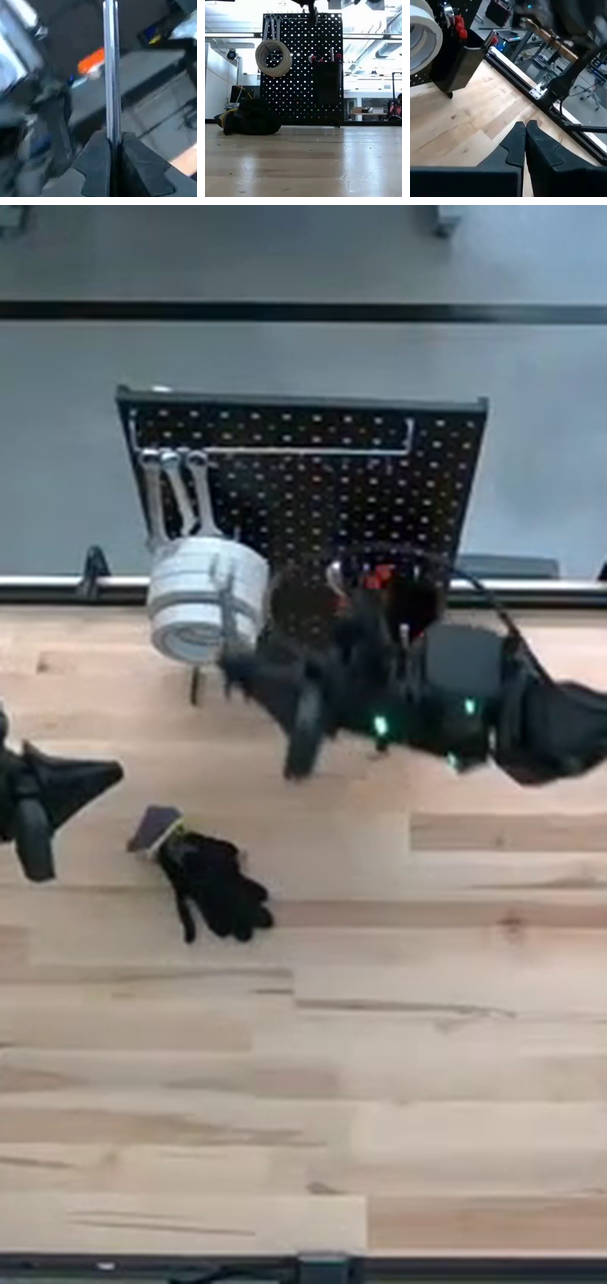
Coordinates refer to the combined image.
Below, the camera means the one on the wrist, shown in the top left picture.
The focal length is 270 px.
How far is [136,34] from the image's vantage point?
3.24 meters

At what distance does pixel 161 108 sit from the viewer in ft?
10.57

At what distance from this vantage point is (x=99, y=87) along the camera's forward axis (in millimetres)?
1050

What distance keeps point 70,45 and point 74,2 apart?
5.829 ft

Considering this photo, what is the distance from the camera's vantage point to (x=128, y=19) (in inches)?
125.59

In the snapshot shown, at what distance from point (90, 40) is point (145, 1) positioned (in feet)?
2.88

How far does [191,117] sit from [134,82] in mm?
1785

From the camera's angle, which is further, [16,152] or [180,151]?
[180,151]

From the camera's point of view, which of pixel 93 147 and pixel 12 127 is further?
pixel 12 127

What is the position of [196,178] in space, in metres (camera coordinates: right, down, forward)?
(0.218, 0.178, 0.610)

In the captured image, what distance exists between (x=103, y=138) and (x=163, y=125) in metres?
2.85

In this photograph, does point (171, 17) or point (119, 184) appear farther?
point (171, 17)

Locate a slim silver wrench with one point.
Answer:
[108,46]

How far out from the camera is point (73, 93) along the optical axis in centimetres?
119.6

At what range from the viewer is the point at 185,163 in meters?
0.69

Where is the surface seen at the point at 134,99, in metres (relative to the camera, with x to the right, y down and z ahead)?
(0.114, 0.001, 0.865)

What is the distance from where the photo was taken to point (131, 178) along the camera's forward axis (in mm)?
75

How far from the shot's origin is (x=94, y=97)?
0.96 m
